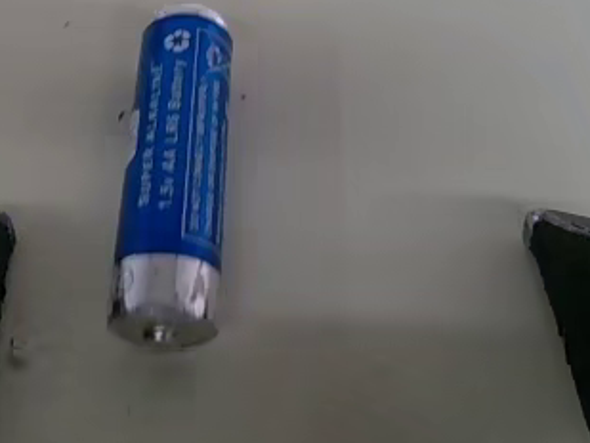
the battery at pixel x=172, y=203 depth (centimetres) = 9.0
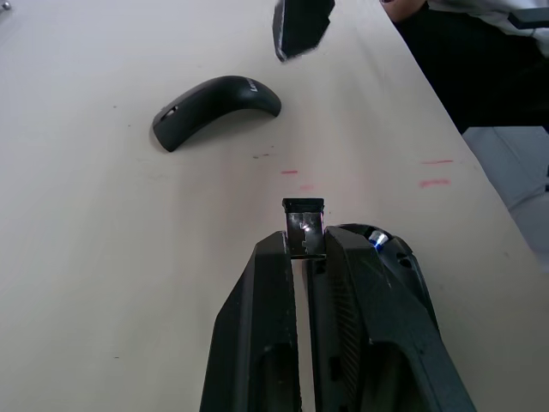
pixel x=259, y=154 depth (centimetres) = 27.1
